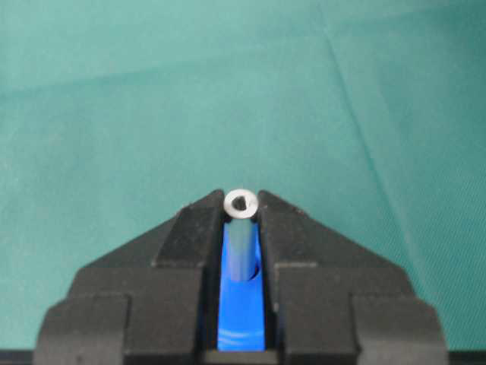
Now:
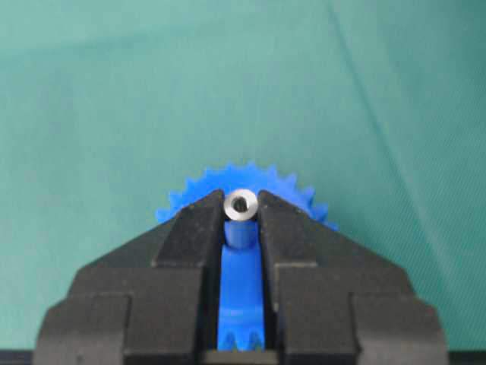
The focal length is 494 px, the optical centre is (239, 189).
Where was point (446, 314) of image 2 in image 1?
hidden
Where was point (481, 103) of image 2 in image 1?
[466, 141]
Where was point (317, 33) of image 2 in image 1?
[317, 70]
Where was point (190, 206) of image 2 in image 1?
on the gripper
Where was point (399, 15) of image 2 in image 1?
[393, 56]
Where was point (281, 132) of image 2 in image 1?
[282, 163]
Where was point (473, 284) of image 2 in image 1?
[454, 310]
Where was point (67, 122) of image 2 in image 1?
[84, 147]
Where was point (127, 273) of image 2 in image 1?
on the gripper
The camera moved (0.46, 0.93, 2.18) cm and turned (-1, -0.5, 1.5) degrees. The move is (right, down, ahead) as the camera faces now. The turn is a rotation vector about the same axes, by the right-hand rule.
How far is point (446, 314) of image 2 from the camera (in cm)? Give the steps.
Same point in image 1: hidden, so can't triangulate
Depth: about 21.2 cm
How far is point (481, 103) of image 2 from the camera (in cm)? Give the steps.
Same point in image 1: (466, 141)
Lens distortion: small
Without the rotation = (466, 141) rotated by (1, 0.5, -1.5) degrees = (470, 126)
Disparity in y = 126 - 103 = 23 px
Pixels from centre = 126 - 189 = -63 px
Depth = (focal length * move down - pixels from centre * move ahead) / disparity = (494 * 0.93 - (-63) * 2.18) / 23 = (459.42 - (-137.34)) / 23 = 596.76 / 23 = 25.9 cm
